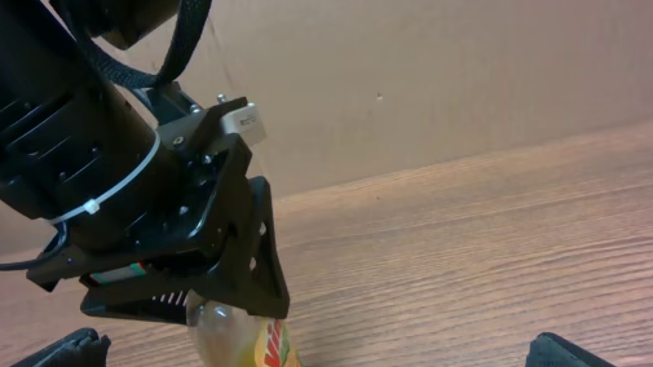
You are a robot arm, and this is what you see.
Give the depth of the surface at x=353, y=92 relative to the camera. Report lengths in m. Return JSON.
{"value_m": 0.58}
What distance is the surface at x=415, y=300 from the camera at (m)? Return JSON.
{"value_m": 0.37}
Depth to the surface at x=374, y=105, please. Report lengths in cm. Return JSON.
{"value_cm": 59}
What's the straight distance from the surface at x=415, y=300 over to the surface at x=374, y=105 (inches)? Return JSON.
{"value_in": 12}
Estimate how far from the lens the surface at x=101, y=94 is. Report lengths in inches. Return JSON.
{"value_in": 6}
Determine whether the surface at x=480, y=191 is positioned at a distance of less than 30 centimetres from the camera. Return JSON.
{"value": false}
